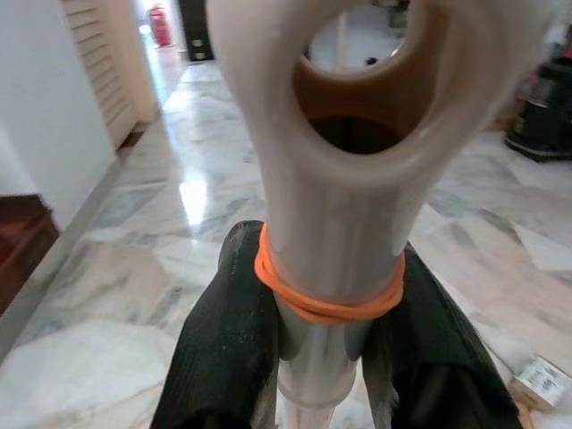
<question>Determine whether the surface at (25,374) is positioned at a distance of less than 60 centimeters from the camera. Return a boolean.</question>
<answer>False</answer>
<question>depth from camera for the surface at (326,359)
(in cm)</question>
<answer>7.6 centimeters</answer>
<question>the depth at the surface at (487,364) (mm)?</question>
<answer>68 millimeters</answer>
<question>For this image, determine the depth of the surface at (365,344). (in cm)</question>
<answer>8.0 centimeters</answer>
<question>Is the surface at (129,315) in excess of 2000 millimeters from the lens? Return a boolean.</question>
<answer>False</answer>
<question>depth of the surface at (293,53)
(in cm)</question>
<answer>5.3 centimeters</answer>
